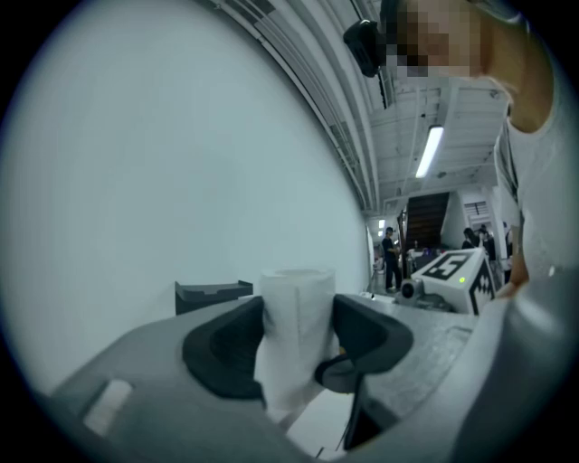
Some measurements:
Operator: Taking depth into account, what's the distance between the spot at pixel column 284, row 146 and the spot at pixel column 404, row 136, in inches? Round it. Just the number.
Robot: 82
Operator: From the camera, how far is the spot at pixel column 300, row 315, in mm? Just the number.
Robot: 74
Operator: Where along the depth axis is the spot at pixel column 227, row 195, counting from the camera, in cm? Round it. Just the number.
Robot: 35
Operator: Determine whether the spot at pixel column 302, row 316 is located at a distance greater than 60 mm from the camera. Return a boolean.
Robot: True
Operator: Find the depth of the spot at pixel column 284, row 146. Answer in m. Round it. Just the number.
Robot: 0.65
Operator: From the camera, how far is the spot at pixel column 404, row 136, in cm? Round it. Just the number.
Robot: 142
